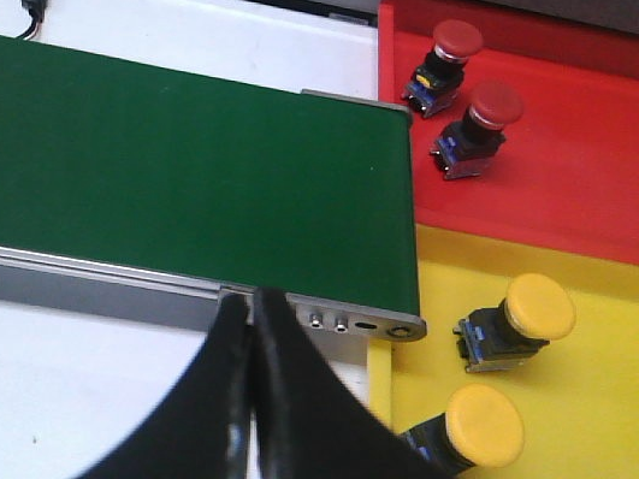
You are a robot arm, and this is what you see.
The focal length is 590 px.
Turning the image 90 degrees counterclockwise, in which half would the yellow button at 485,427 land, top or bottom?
top
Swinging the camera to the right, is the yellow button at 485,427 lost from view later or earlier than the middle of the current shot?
later
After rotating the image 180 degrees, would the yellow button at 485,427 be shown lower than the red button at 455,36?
no
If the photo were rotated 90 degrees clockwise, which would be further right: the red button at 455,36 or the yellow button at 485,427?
the red button
